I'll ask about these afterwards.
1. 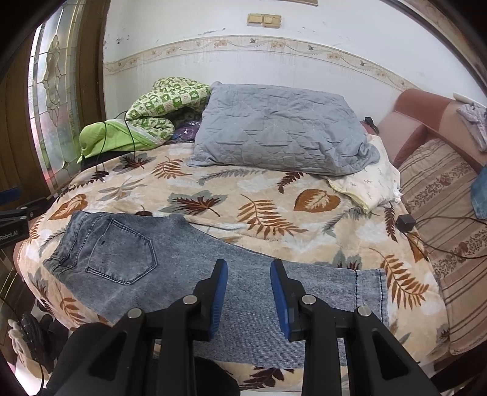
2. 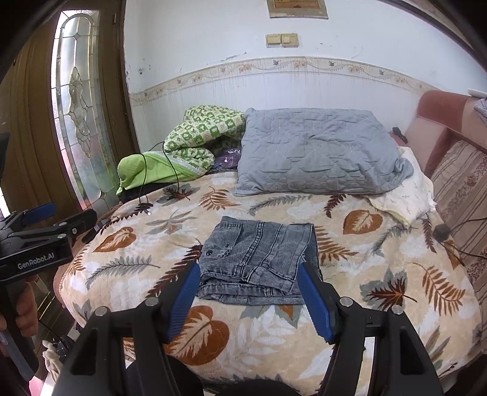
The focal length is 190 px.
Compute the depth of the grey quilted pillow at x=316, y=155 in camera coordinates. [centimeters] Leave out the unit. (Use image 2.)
56.5
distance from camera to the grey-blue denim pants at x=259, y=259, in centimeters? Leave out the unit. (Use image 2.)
33.7
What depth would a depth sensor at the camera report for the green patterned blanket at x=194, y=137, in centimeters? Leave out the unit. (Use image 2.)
71.1
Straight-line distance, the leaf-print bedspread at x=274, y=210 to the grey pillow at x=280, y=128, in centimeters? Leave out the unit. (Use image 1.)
28.8
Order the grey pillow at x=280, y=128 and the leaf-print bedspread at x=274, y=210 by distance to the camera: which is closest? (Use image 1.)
leaf-print bedspread
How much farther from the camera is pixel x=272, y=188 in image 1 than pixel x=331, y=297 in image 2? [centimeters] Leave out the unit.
44.7
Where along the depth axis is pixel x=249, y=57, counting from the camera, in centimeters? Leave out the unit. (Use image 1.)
71.3
